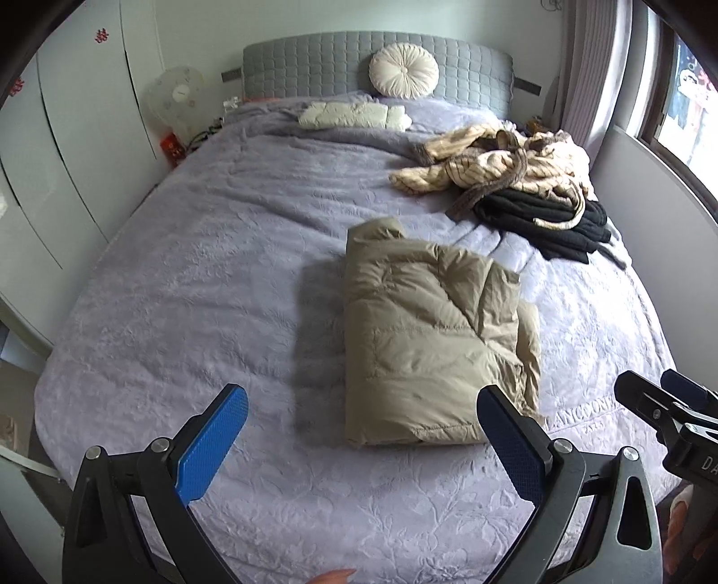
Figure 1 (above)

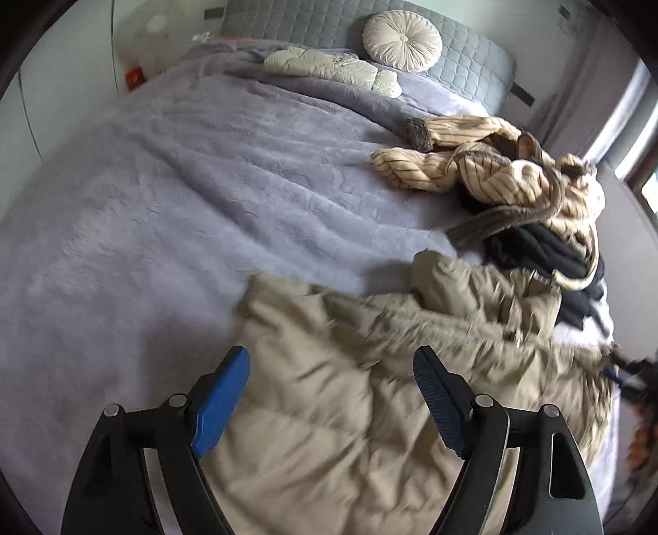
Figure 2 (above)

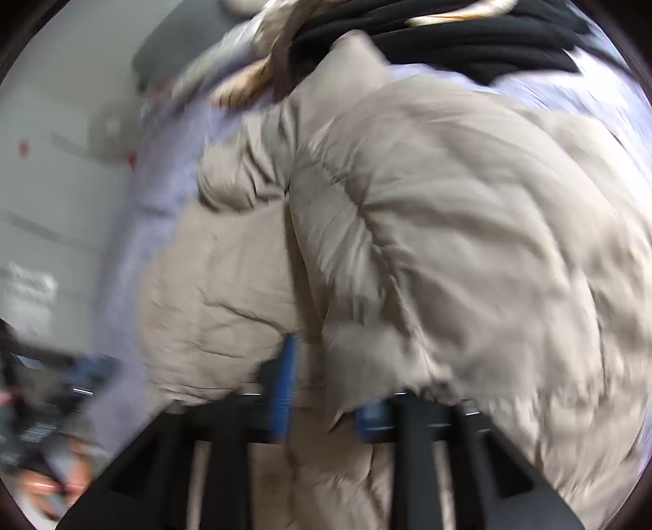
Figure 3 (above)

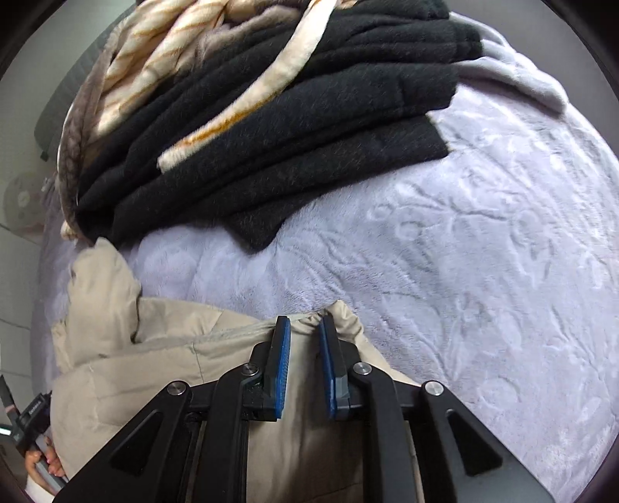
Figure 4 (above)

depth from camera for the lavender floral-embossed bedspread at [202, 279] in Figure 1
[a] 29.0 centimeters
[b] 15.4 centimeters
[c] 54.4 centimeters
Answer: c
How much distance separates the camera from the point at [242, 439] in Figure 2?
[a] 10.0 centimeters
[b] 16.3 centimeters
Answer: b
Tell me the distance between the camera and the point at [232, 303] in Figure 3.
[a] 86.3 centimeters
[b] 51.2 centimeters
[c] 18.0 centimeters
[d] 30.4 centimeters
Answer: c
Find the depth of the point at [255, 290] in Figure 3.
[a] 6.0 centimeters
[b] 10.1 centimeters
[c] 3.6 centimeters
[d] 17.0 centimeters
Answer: d
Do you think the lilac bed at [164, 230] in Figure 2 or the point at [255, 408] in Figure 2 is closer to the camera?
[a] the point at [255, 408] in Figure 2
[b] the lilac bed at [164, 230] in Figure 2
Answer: a
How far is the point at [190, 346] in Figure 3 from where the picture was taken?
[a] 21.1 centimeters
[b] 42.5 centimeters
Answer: a
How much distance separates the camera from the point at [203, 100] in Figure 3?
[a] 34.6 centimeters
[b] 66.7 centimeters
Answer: b
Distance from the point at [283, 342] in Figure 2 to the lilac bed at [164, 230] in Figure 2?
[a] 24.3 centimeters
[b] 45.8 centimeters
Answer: a
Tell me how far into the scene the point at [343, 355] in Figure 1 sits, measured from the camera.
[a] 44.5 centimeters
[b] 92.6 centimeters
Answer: a
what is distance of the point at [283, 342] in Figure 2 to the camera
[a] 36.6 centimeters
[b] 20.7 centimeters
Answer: b
